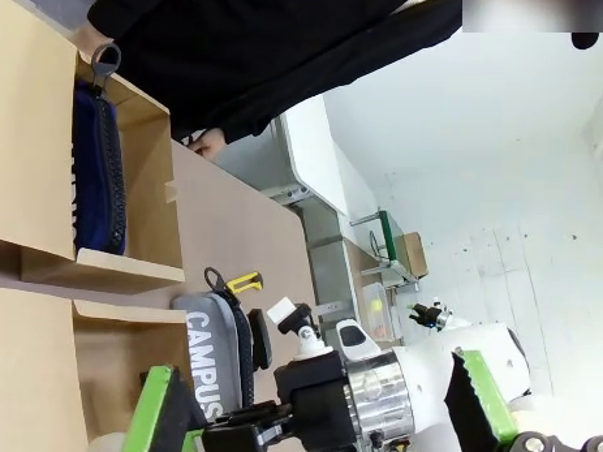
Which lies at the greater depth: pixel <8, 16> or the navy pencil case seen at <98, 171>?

The navy pencil case seen at <98, 171>.

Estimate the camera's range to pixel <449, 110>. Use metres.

~2.904 metres.

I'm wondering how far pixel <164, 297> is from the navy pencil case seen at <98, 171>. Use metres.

~0.249 metres.

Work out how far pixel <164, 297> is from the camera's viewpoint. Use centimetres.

~65.4 centimetres.

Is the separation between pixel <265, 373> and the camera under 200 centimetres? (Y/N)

Y.

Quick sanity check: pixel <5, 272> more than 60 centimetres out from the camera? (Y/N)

N.

